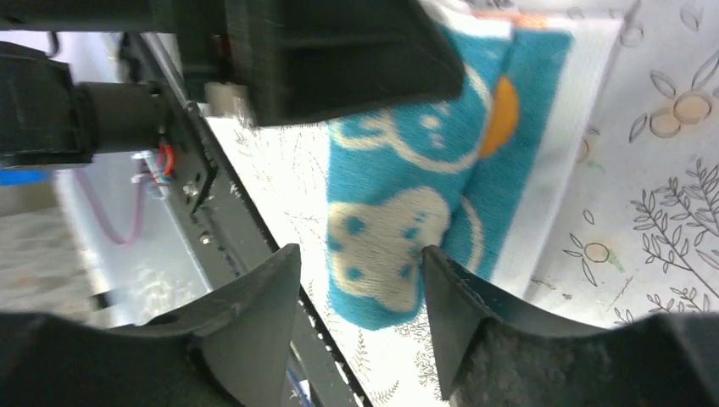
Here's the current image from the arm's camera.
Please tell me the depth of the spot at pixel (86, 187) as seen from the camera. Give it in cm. The camera is 61.3 centimetres from the spot at pixel (86, 187).
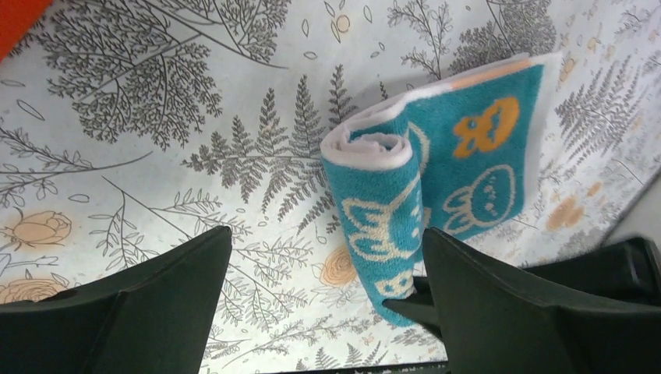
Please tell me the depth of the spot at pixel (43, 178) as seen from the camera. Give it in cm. The camera is 13.2 centimetres from the spot at pixel (43, 178).
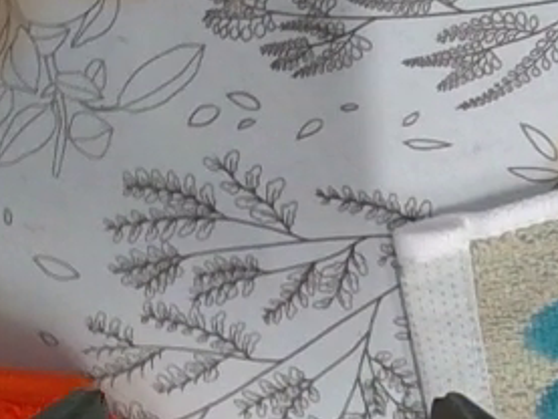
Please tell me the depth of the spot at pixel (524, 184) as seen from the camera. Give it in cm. The camera is 18.1 centimetres from the spot at pixel (524, 184).
